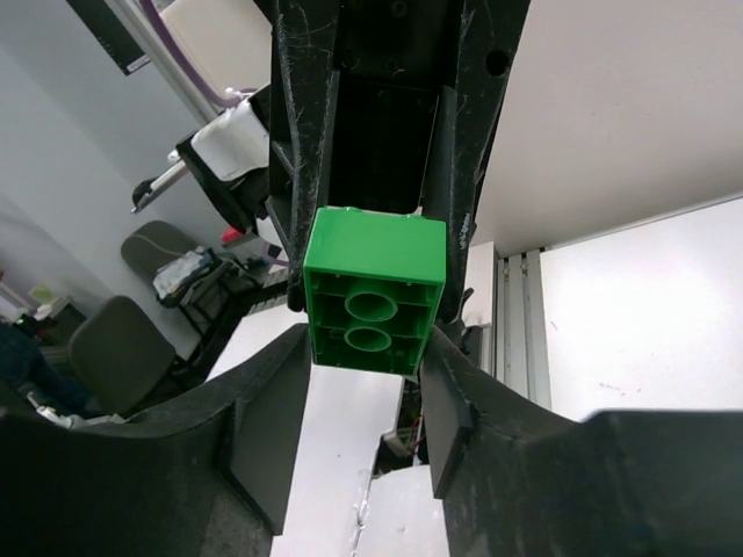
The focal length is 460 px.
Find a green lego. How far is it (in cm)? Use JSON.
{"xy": [375, 266], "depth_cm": 11.1}
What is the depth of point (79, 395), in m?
2.158
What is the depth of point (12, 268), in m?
2.589
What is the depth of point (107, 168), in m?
2.578
